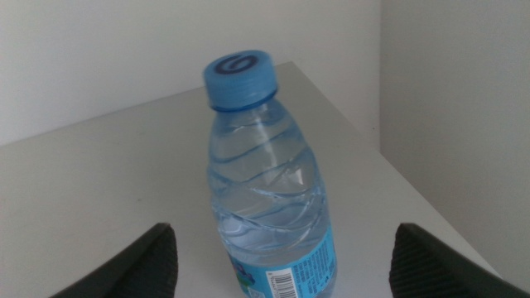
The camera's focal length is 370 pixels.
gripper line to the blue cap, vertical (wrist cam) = up 1.8 inches
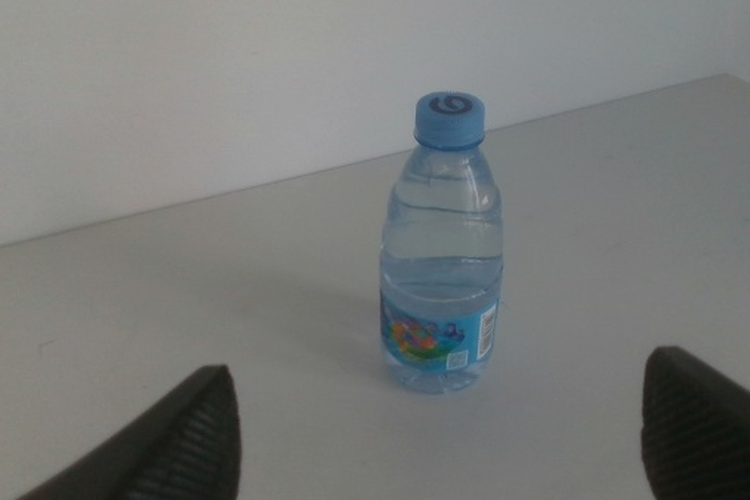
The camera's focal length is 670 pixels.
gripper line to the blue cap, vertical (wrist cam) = up 0.6 inches
